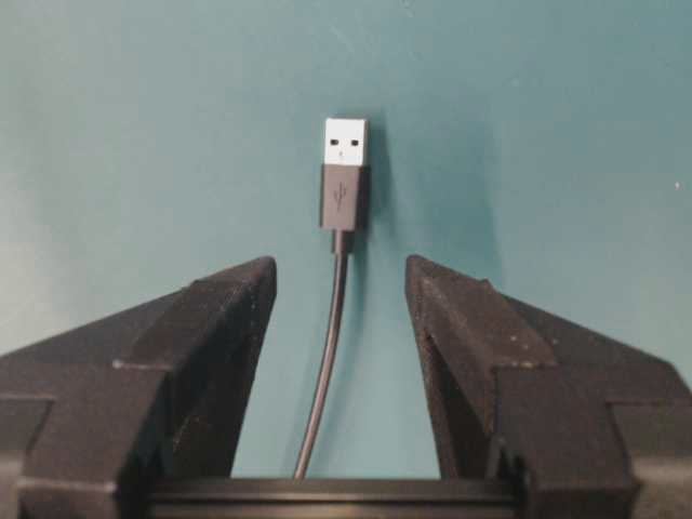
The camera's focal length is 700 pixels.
The spot at (614, 43) appears at a camera distance of nineteen centimetres.
The range from the camera to the spot at (157, 183) is twenty-one centimetres.
In the real scene, the spot at (148, 247) and the spot at (157, 183) are separated by two centimetres, point to point.
From the spot at (466, 21) to the spot at (614, 43) it is four centimetres.
The depth of the spot at (213, 35) is twenty centimetres.
The camera depth at the spot at (602, 69) is nineteen centimetres.
The depth of the spot at (148, 247) is twenty-one centimetres.
